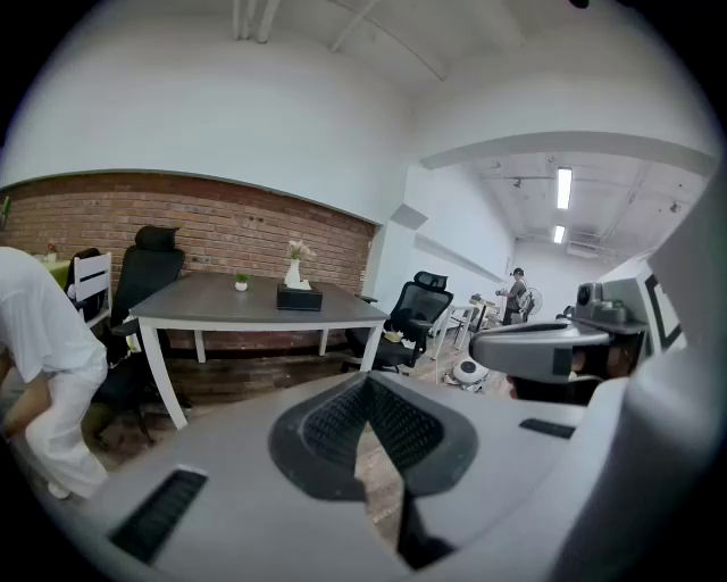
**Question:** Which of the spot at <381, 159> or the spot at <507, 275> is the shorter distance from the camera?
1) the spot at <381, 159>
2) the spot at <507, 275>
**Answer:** 1) the spot at <381, 159>

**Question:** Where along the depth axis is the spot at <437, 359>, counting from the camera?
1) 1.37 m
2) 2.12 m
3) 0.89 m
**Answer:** 2) 2.12 m

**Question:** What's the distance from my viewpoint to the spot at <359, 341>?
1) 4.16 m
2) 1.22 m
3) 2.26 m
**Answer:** 2) 1.22 m

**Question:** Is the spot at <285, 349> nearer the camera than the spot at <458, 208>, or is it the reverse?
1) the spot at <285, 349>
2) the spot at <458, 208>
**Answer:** 1) the spot at <285, 349>

